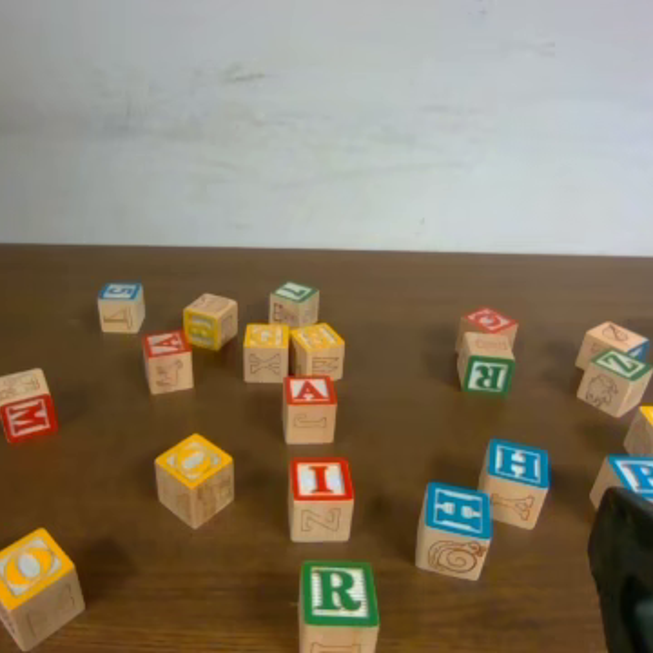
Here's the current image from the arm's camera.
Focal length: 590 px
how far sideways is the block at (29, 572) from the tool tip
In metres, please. left: 0.099 metres
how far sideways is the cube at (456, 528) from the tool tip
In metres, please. right: 0.088 metres
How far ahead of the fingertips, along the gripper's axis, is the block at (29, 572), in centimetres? about 10.6 centimetres
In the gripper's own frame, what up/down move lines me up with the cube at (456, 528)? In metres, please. down: 0.130 metres
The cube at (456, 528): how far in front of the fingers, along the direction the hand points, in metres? about 0.132 metres
